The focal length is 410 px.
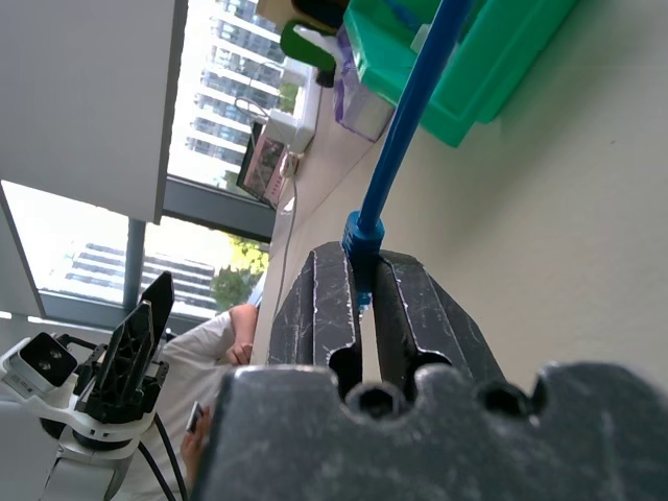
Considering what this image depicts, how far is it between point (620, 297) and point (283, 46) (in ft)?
1.578

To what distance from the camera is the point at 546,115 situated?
0.197 m

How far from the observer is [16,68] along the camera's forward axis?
0.818 metres

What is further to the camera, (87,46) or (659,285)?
(87,46)

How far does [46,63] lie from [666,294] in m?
1.036

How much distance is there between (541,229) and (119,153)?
103.4 cm

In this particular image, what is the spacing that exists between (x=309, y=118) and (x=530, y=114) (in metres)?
0.516

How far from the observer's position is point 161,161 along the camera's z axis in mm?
1018

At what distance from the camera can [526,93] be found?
21.4 centimetres

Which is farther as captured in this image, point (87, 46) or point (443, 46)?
point (87, 46)

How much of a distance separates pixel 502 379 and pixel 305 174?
2.144 ft

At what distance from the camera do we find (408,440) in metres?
0.042

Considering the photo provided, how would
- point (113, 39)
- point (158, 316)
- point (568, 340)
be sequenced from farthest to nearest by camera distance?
point (113, 39) → point (158, 316) → point (568, 340)

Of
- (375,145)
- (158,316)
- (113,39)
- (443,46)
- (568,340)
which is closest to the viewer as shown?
(443,46)

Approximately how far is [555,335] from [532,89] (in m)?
0.128

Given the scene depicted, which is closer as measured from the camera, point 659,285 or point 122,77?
point 659,285

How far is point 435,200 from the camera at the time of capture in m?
0.274

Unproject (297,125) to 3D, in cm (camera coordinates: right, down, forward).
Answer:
(-4.9, -20.4, 67.2)

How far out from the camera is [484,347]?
2.60 inches

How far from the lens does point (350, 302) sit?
0.071 m

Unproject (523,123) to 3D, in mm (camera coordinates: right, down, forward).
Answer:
(101, -66, 211)

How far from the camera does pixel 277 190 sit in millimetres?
869

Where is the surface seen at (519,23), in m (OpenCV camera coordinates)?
(0.092, -0.110, 0.197)
